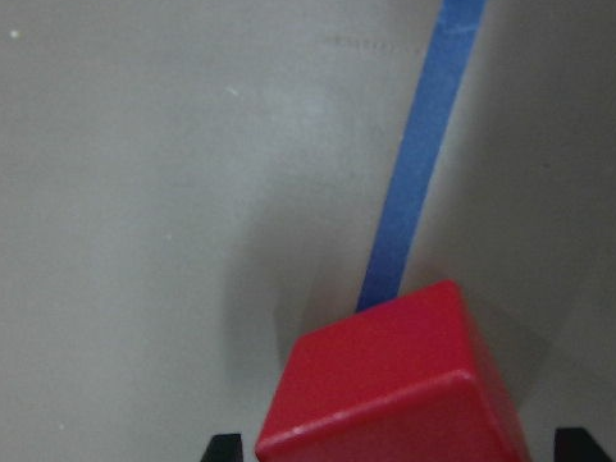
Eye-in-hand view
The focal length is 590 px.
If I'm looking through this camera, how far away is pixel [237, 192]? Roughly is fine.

16cm

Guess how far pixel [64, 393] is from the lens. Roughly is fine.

19cm

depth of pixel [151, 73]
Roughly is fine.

15cm

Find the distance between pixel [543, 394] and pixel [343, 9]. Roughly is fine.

12cm

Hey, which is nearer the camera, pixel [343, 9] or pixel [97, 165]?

pixel [343, 9]

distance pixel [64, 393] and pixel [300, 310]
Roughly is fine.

8cm

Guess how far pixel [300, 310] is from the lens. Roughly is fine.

16cm

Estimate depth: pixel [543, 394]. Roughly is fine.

16cm

